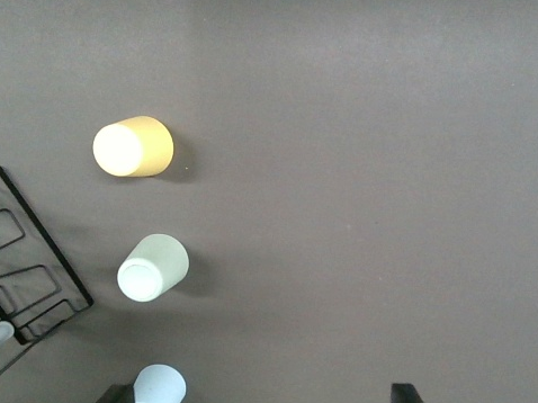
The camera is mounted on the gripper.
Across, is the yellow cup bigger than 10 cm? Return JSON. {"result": false}
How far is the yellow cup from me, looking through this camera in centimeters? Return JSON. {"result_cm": 48.1}
